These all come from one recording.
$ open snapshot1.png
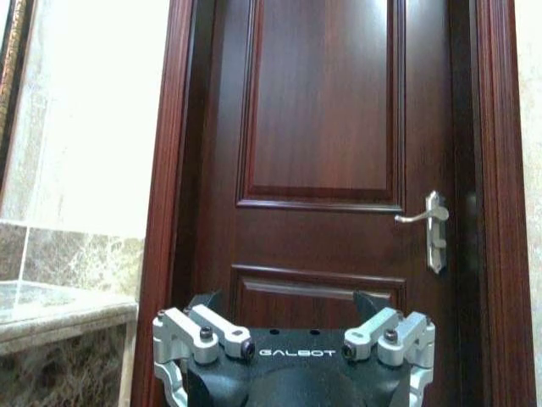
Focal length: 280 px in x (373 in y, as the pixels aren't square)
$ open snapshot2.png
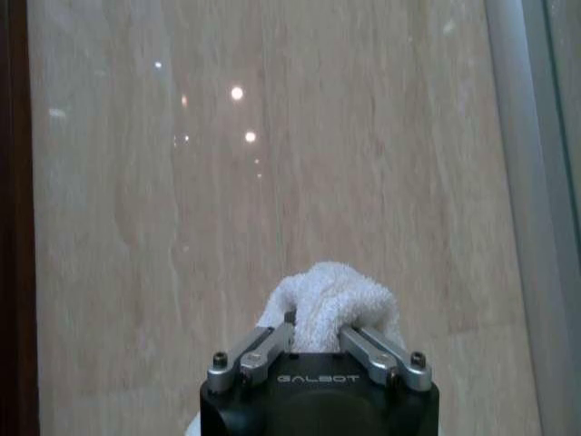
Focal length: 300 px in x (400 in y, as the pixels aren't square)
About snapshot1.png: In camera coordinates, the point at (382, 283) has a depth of 664 mm.
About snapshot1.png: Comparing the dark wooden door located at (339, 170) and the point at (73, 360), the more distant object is the dark wooden door located at (339, 170).
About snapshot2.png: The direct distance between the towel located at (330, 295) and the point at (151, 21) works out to 242 mm.
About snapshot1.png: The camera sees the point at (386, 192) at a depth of 687 mm.
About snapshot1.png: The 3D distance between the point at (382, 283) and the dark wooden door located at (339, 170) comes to 236 mm.
